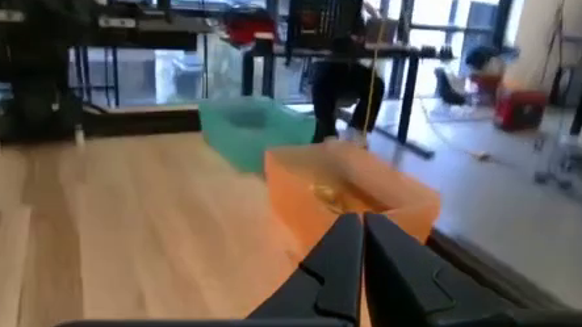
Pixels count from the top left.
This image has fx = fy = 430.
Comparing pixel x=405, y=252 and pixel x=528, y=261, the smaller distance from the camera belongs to pixel x=405, y=252.
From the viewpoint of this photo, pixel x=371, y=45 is 2.74 meters away.
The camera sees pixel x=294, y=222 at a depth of 0.45 meters.
